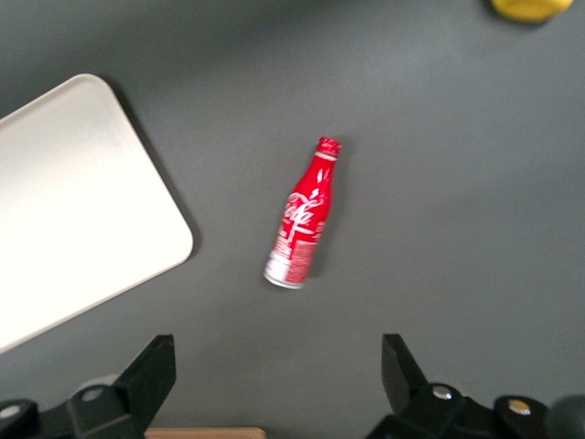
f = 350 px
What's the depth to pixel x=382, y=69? Maybe 42.4 centimetres.
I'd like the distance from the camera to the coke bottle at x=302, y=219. Estimated at 40.8 centimetres.
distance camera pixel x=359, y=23 The camera is 41.6 centimetres from pixel x=359, y=23.
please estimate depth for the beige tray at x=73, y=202 About 46.9 centimetres from the camera.
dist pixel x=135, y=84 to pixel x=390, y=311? Just about 44.4 centimetres.
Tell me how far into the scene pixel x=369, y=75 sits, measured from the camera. Around 42.7 centimetres.
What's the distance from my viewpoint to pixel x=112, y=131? It's about 45.0 centimetres away.
